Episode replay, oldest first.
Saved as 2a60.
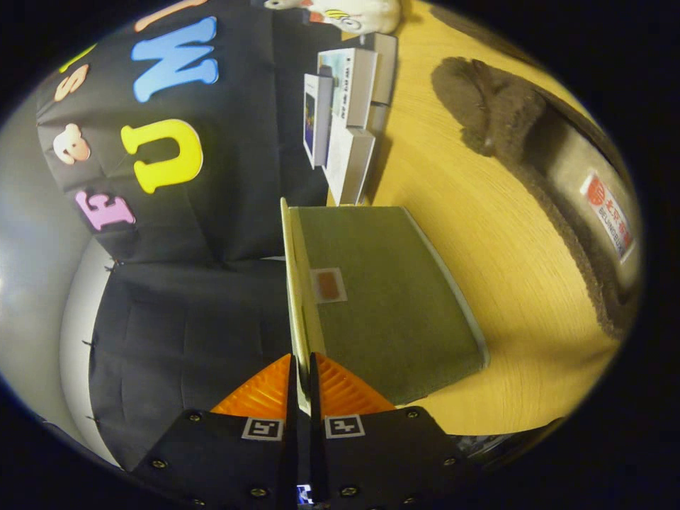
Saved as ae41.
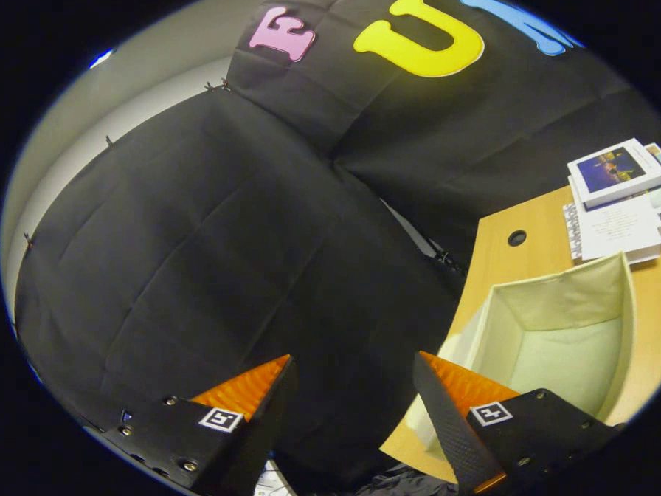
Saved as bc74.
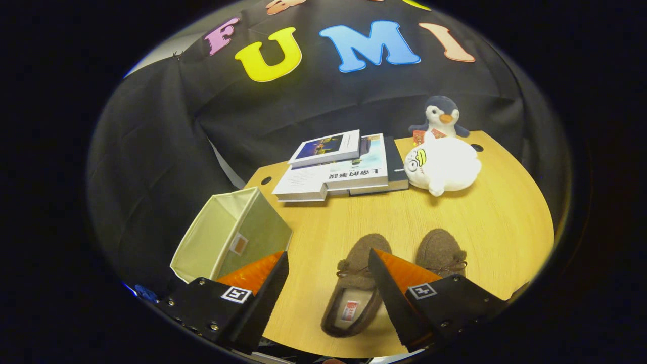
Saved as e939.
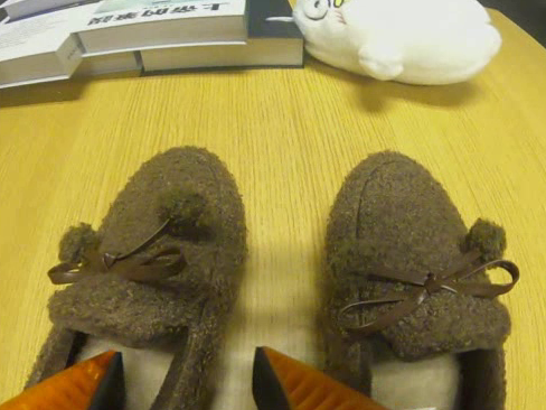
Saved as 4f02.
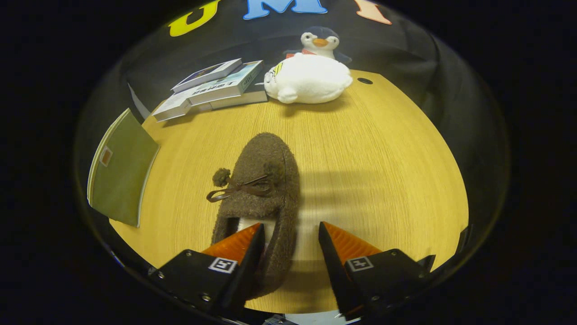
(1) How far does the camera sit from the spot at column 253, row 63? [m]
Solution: 0.372m
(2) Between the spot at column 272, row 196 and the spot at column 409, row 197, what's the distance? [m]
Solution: 0.208m
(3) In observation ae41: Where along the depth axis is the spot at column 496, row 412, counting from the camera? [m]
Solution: 0.051m
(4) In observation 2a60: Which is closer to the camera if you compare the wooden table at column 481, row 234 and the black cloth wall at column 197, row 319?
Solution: the wooden table
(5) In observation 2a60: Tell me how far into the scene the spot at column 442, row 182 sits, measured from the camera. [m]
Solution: 0.243m
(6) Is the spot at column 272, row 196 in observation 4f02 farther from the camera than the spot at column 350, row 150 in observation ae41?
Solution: nope
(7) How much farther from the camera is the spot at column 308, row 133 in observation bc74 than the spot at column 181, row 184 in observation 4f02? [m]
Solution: 0.528m
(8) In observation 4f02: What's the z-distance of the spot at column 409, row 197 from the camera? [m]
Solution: 0.176m
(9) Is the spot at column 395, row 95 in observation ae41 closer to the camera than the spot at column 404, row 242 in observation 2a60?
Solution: nope
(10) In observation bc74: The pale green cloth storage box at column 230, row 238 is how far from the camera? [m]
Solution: 0.226m
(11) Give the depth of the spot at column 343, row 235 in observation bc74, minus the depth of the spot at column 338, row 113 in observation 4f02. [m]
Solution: 0.068m
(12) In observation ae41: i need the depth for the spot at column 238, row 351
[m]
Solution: 0.589m
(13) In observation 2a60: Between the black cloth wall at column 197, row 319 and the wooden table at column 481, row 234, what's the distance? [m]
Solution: 1.039m
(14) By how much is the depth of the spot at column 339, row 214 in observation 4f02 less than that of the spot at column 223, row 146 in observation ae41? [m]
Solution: 0.555m
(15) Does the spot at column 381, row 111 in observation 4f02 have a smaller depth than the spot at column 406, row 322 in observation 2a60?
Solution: nope
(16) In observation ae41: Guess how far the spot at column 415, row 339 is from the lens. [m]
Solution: 0.825m
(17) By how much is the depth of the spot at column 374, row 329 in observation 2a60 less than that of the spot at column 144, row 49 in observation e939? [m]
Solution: 0.120m
